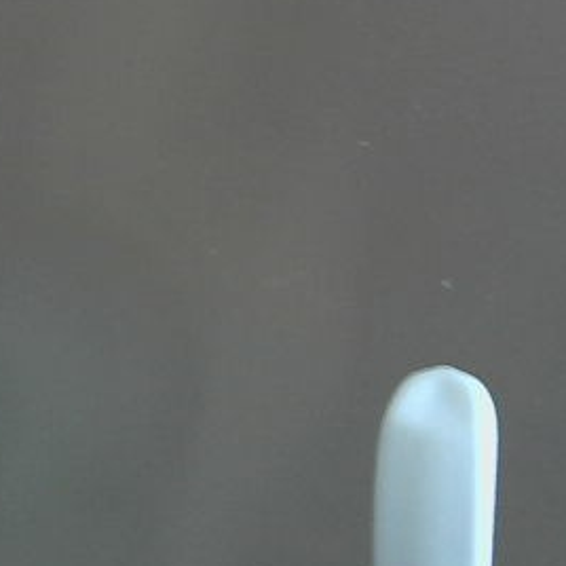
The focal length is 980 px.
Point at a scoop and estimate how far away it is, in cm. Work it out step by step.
Location: (440, 436)
Edges: (373, 513), (494, 518)
Span in the image = sqrt((494 - 373)^2 + (518 - 513)^2) = 121 px
Actual span: about 1.8 cm
Distance from the camera = focal length * actual span / span in the image = 980 * 1.8 / 121 = 14.6 cm
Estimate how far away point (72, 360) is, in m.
0.346
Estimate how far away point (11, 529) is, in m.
0.340
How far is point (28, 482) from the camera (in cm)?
34.2
